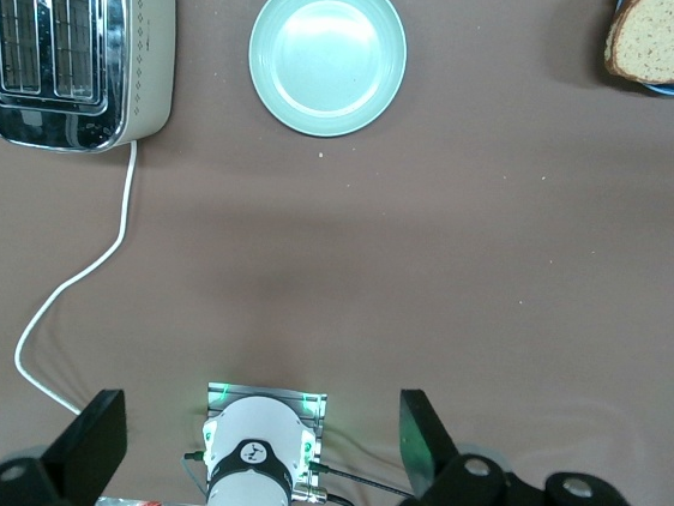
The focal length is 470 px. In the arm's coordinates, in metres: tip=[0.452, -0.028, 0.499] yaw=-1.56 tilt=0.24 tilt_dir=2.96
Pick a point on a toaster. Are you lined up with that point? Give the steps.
Toaster: at (70, 8)
Going straight down, the gripper lands at: (303, 151)
Gap right in the picture: about -0.222 m
Gap up in the picture: about 0.170 m
Picture right, in the arm's axes = (cos(yaw), sin(yaw)) = (cos(-1.56), sin(-1.56)) = (0.011, -1.000)
Picture up, in the arm's axes = (-sin(yaw), cos(yaw)) = (1.000, 0.011)
Move = gap right * picture right + gap up * picture up = -0.222 * (0.011, -1.000) + 0.170 * (1.000, 0.011) = (0.168, 0.224) m
Goal = tip + move = (0.452, -0.028) + (0.168, 0.224) = (0.620, 0.196) m
Distance to move = sqrt(0.168^2 + 0.224^2) = 0.280 m
Lined up (within 0.02 m)? 0.280 >= 0.02, so no
